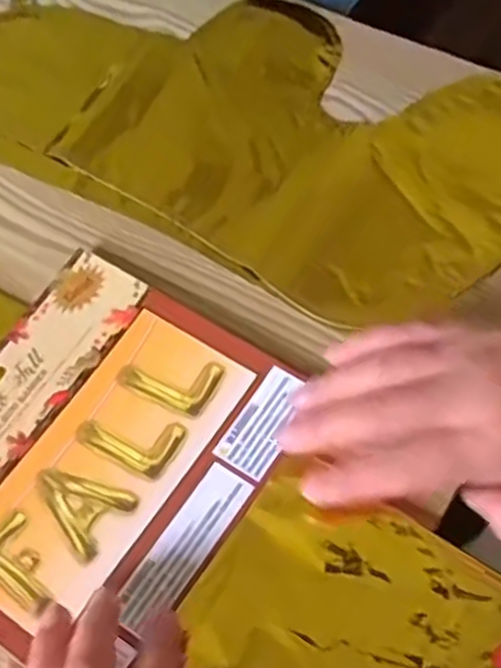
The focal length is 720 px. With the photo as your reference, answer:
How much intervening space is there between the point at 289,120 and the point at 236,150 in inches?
1.52

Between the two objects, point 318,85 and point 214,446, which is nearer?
point 214,446

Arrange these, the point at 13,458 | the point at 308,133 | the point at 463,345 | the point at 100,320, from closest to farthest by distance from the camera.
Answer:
the point at 463,345 < the point at 13,458 < the point at 100,320 < the point at 308,133

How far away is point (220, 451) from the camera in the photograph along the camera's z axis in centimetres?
35.7

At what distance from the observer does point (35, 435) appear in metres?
0.359

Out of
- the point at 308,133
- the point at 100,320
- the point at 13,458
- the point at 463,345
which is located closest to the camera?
the point at 463,345

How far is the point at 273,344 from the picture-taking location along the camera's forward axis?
392 millimetres

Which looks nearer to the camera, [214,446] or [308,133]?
[214,446]

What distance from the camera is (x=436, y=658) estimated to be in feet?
1.006

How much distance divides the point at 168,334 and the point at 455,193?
0.191 m

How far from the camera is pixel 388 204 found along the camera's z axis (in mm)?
448

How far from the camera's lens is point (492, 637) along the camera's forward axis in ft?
1.023

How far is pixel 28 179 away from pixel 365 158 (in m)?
0.206

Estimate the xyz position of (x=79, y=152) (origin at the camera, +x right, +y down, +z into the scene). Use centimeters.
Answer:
(-11.0, -11.4, 47.2)

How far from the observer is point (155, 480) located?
34.9cm

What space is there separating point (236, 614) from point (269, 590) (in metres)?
0.019

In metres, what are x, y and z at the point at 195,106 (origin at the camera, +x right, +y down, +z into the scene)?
(-0.037, -0.144, 0.487)

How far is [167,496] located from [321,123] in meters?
0.263

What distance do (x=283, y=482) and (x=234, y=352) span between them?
0.249ft

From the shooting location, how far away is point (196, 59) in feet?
1.655

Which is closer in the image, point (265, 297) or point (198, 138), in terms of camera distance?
point (265, 297)

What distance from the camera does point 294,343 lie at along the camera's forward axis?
0.393 metres

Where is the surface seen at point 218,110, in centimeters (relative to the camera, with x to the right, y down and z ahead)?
(-2.2, -14.1, 48.7)
